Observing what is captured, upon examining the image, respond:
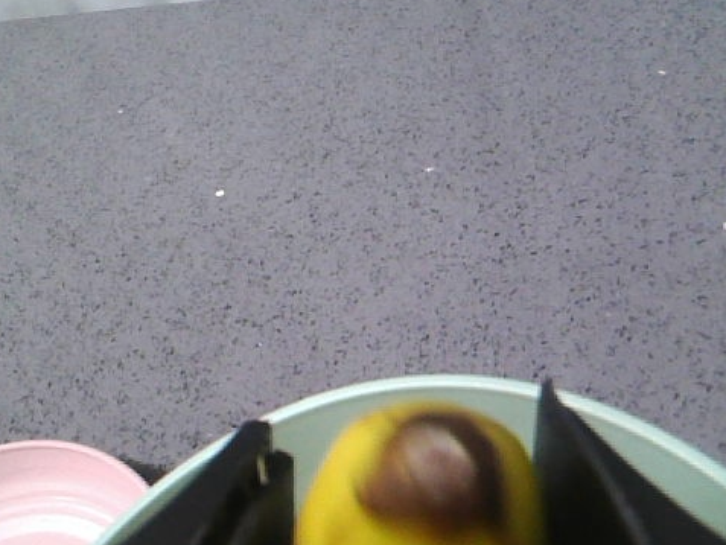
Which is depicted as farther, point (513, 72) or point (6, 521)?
point (513, 72)

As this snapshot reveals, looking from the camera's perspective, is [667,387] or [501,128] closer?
[667,387]

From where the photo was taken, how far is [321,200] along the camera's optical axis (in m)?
0.408

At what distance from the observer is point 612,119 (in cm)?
38.1

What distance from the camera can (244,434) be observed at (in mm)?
106

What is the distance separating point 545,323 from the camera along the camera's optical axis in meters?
0.312

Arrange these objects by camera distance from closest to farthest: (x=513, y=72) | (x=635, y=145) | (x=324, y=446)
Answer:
(x=324, y=446) < (x=635, y=145) < (x=513, y=72)

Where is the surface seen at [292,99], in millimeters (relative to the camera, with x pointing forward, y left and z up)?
(483, 45, 111)

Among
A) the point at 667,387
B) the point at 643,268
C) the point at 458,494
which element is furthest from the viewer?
the point at 643,268

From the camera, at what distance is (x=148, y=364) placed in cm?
36.5

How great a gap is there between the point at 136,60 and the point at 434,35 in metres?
0.242

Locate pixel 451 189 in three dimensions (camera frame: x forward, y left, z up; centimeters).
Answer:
(38.3, -4.5, 4.3)

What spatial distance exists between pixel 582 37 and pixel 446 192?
138 millimetres

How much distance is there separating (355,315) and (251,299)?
58 millimetres

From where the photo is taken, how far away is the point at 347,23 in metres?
0.524

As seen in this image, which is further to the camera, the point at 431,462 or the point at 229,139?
the point at 229,139

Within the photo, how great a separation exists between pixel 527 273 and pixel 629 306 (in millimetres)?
47

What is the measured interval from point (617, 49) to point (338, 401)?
31.0 centimetres

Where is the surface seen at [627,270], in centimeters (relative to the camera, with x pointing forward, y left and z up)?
(31.7, -11.3, 0.1)

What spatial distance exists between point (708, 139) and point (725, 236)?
63 millimetres

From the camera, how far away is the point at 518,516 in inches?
4.22

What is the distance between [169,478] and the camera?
197 mm

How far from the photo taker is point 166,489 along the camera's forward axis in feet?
0.636
